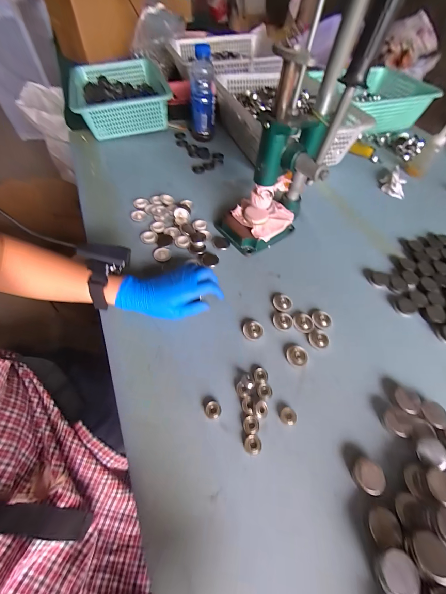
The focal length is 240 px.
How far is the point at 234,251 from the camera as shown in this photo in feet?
1.621

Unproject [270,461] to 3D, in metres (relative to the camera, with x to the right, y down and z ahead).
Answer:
(0.059, 0.205, 0.299)

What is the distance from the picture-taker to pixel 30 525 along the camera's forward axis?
0.289 m

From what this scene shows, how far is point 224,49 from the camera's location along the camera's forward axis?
42.88 inches

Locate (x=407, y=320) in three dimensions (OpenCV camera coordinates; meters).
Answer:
(0.330, 0.043, 0.428)

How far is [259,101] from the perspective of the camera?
0.667m

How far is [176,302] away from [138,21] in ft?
5.237

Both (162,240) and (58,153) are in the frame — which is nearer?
(162,240)

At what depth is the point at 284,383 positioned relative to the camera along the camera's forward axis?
1.148 ft

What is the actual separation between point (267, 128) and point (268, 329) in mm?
309

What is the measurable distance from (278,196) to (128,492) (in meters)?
0.625

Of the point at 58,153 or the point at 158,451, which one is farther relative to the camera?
the point at 58,153

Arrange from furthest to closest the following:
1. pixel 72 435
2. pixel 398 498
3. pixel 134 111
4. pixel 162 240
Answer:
pixel 134 111, pixel 162 240, pixel 72 435, pixel 398 498

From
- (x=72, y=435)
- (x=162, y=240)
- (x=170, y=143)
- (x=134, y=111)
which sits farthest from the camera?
(x=170, y=143)

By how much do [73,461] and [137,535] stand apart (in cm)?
16.2

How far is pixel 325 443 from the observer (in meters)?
0.313

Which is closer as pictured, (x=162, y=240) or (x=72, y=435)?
(x=72, y=435)

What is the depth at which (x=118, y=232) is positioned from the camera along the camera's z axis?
515 mm

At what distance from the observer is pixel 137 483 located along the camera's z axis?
0.271 metres

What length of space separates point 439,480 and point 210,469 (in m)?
0.265

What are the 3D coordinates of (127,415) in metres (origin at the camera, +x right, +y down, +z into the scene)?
(-0.123, 0.153, 0.307)

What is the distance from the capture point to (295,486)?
0.287 m

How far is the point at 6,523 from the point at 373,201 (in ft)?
3.041
